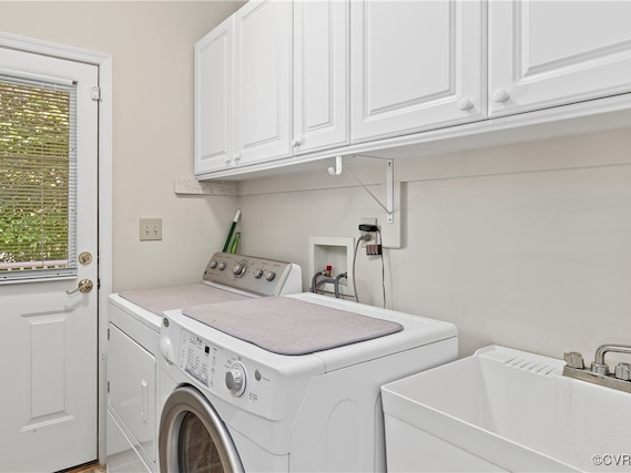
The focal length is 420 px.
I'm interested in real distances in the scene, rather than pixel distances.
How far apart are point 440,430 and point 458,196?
0.79 meters

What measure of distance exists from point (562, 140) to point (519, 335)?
59cm

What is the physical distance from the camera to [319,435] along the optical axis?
99 cm

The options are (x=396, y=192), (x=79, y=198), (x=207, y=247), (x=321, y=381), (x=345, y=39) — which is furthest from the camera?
(x=207, y=247)

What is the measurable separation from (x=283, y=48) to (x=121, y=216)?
1.17m

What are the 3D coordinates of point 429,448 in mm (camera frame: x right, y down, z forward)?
(260, 484, 978)

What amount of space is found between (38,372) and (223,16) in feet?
6.91

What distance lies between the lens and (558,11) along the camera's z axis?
0.91 metres

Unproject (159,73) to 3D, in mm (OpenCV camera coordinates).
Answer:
(-826, -860, 2222)

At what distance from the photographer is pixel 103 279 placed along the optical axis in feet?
6.81

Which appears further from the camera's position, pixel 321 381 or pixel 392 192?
pixel 392 192

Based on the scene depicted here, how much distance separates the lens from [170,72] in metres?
2.25

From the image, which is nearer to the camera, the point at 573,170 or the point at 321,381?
the point at 321,381

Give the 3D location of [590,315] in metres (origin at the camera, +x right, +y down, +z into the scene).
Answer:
(0.74, 0.21, 1.17)

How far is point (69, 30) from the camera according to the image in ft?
6.47

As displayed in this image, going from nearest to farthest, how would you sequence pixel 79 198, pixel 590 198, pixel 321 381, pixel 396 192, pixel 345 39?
pixel 321 381
pixel 590 198
pixel 345 39
pixel 396 192
pixel 79 198

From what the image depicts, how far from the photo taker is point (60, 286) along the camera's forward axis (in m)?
1.97

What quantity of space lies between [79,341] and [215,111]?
1304 mm

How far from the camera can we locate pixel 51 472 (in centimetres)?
197

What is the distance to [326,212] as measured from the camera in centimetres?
194

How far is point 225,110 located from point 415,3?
1.10 metres

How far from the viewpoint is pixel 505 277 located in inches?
52.8
